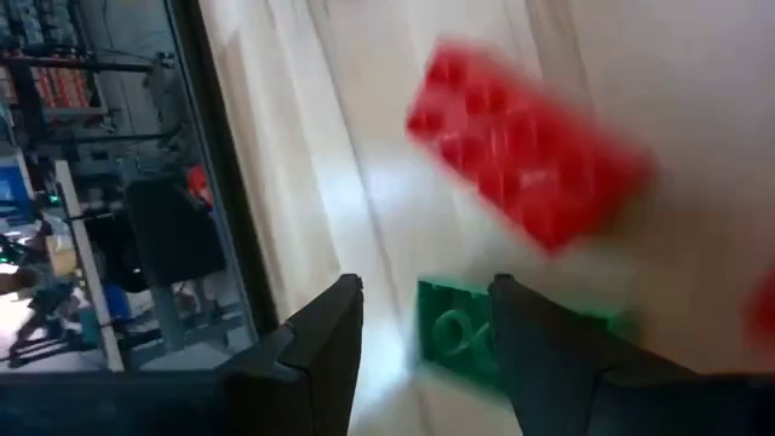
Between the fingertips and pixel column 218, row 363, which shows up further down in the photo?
Pixel column 218, row 363
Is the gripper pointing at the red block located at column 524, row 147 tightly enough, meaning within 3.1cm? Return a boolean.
False
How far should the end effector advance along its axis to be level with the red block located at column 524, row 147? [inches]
0.4
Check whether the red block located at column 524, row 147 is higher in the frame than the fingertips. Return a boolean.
True
